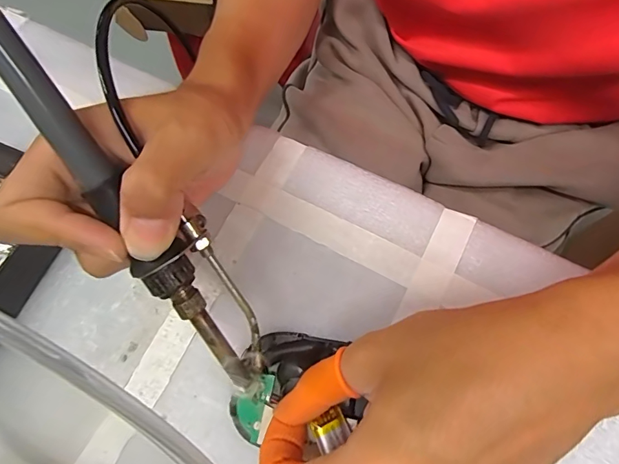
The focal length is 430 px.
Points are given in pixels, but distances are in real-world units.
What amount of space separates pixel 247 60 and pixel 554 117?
0.906ft

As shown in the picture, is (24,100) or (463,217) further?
(463,217)

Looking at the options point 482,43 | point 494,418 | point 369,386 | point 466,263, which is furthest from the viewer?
point 482,43

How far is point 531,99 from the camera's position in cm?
34.9

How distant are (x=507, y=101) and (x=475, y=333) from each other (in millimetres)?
280

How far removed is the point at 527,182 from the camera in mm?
358

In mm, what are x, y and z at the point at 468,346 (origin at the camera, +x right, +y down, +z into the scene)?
(55, 39, 145)

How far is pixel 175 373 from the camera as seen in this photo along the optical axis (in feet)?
0.785

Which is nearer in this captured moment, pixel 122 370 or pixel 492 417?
pixel 492 417

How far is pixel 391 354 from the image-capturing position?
0.162 meters

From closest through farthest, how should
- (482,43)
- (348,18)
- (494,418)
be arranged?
(494,418) → (482,43) → (348,18)

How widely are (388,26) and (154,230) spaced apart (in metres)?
0.308

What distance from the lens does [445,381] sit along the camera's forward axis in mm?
144

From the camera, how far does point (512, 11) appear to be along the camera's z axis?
26.1 cm

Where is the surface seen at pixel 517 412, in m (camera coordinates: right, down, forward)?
(0.067, 0.057, 0.137)

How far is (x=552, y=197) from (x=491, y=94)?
10.8 cm

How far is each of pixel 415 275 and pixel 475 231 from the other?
0.144 ft

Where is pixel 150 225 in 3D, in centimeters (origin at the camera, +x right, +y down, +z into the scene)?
(-5.9, -0.3, 17.0)

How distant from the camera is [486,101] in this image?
0.364 meters

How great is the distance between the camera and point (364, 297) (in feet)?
0.783

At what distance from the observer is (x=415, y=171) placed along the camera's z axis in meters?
0.388

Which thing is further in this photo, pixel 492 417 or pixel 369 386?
pixel 369 386

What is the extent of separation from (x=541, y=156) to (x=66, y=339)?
0.373 m
